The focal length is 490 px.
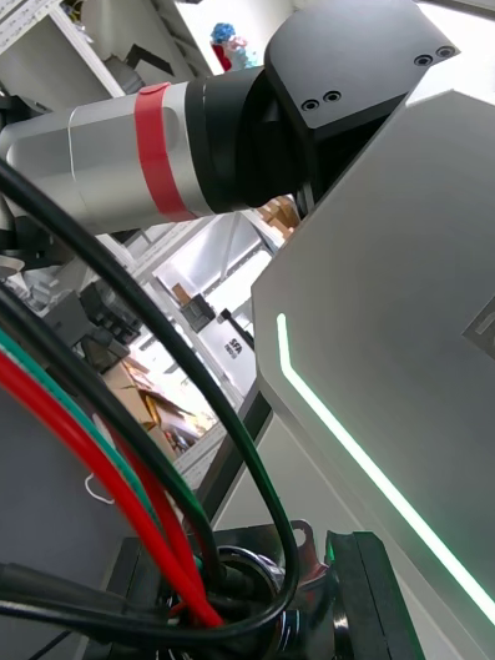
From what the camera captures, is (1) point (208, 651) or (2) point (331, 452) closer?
(1) point (208, 651)

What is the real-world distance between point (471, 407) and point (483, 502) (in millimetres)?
24

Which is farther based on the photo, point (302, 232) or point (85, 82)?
point (85, 82)

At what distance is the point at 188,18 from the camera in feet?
8.365

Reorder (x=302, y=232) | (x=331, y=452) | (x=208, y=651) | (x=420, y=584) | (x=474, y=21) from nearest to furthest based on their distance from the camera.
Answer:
(x=208, y=651) < (x=420, y=584) < (x=331, y=452) < (x=302, y=232) < (x=474, y=21)

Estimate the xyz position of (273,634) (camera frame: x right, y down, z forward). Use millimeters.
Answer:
(5, 54, 85)

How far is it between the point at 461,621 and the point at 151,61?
310.3 cm

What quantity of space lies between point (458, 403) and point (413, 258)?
0.151 feet

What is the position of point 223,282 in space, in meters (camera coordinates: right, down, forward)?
(-0.179, -0.363, 3.769)

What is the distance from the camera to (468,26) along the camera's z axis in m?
2.282

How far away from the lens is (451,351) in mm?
135

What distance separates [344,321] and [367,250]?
0.025 metres

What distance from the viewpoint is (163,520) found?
0.267ft

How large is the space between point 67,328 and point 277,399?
2972 millimetres

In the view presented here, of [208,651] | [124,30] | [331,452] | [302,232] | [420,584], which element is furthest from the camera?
[124,30]

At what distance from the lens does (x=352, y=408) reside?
15.2cm

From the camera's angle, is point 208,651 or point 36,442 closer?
point 208,651

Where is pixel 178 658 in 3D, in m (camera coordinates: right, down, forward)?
(-0.012, 0.055, 0.082)

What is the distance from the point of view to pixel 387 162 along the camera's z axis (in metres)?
0.162

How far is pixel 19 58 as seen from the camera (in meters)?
2.468

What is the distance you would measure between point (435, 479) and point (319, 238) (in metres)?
0.090

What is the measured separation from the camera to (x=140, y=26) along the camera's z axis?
2666 millimetres

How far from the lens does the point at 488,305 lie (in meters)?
0.131
